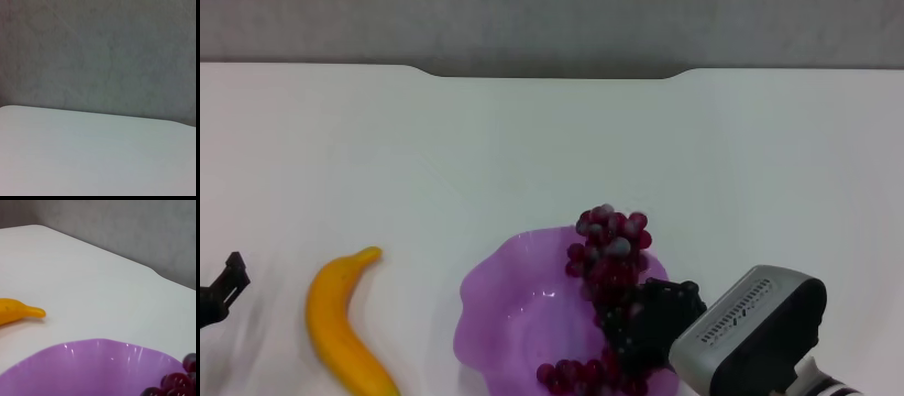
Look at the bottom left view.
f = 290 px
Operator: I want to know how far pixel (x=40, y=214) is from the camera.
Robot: About 0.860 metres.
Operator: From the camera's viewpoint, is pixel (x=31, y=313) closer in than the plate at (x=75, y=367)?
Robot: Nope.
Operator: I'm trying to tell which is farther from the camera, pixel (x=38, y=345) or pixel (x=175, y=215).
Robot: Pixel (x=175, y=215).
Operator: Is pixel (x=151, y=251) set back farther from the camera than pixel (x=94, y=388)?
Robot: Yep.
